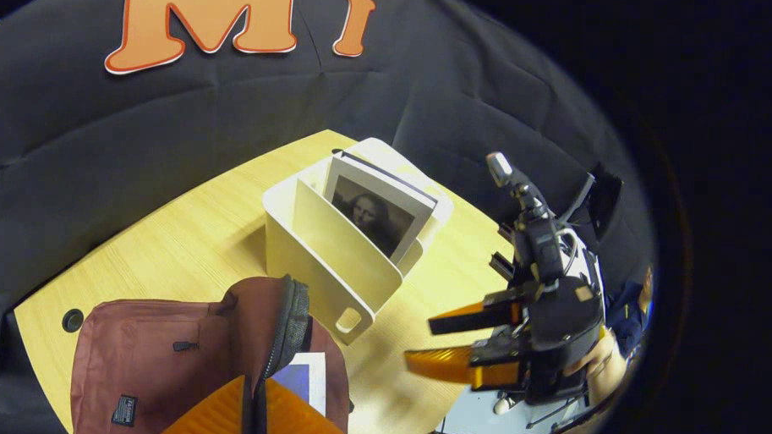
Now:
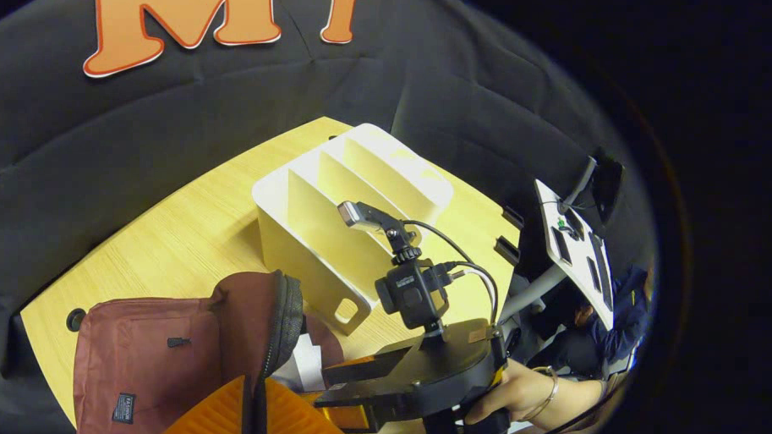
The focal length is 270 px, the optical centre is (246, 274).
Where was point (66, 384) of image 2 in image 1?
[60, 385]
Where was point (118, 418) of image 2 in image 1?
[118, 420]
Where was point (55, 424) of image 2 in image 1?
[45, 425]
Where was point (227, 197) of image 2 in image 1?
[230, 205]
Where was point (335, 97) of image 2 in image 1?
[340, 111]
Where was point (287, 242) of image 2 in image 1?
[294, 249]
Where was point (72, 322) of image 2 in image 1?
[67, 323]
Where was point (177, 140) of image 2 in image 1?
[186, 144]
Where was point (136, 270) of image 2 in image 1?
[136, 273]
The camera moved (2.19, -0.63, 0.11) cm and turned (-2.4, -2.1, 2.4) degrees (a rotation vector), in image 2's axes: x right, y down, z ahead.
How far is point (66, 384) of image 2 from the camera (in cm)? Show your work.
In image 1: (60, 385)
Lens distortion: too large to triangulate
Depth ≈ 40.0 cm
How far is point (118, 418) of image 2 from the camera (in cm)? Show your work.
In image 1: (118, 420)
Lens distortion: too large to triangulate
Depth ≈ 26.5 cm
